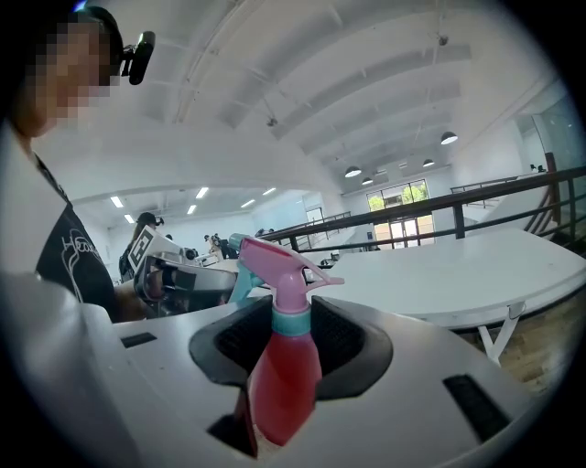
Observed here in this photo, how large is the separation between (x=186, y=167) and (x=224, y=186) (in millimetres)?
881

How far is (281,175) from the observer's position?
407.8cm

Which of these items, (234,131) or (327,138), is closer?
(234,131)

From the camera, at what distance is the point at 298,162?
4776 millimetres

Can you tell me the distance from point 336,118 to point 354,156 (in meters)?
2.776

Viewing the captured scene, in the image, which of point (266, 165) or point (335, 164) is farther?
point (335, 164)

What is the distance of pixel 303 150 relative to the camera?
5.028 metres

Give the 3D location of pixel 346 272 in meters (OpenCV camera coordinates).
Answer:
(0.292, 0.230, 0.718)

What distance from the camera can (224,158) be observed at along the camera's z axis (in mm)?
2667

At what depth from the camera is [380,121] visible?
3.445m

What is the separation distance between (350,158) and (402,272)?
682.0 centimetres

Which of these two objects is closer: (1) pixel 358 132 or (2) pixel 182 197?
(1) pixel 358 132

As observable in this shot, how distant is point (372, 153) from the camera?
5478 mm

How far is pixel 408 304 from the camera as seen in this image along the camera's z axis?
1.110 ft

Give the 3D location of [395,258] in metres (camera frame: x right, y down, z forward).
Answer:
(0.611, 0.163, 0.716)

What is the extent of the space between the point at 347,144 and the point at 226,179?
4.875m

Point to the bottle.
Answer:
(279, 376)

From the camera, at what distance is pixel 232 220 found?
806.6 centimetres
